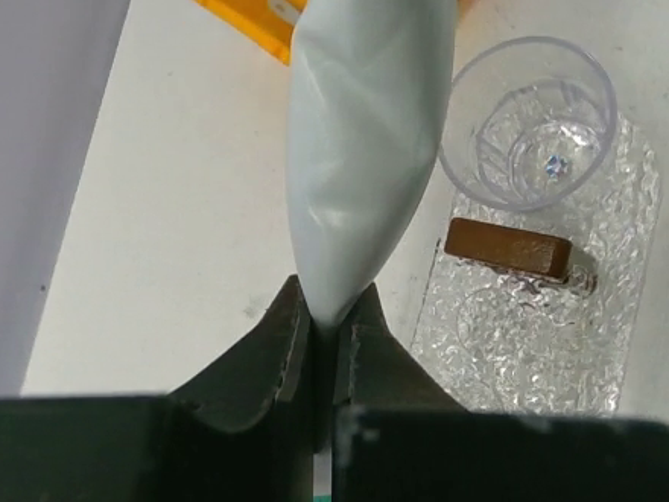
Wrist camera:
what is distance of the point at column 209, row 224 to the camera About 496 millimetres
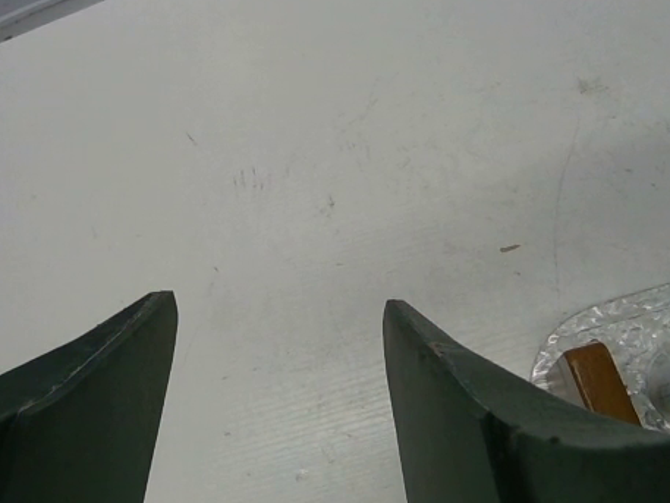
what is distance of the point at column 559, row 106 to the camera About 402 millimetres
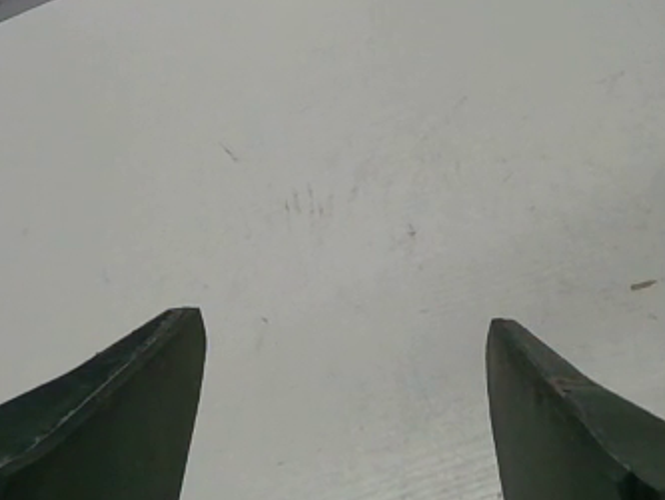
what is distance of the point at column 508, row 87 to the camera About 449 millimetres
